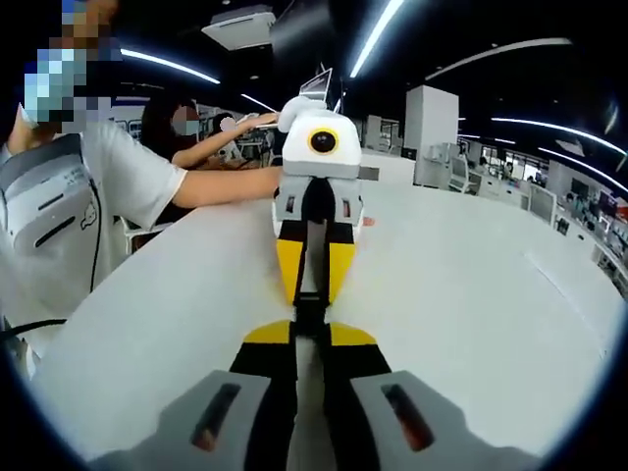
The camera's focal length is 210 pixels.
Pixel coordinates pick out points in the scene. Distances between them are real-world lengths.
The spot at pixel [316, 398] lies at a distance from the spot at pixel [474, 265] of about 23cm.
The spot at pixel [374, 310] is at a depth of 14cm.
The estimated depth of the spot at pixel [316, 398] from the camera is 8cm.
